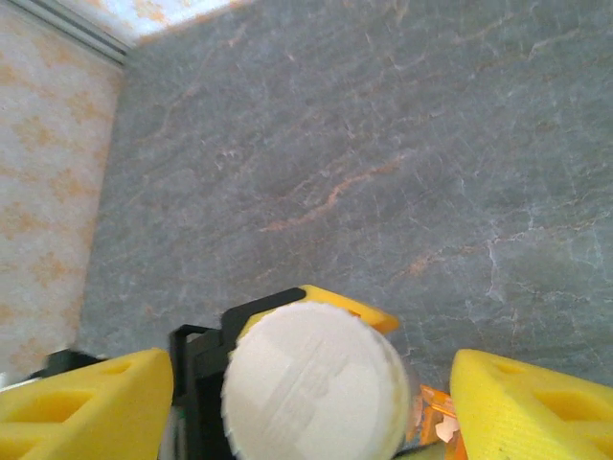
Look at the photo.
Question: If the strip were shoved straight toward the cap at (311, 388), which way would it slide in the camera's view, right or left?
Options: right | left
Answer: left

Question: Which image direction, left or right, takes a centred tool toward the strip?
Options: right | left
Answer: right

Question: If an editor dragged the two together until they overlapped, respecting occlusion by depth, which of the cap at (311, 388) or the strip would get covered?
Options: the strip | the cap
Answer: the strip

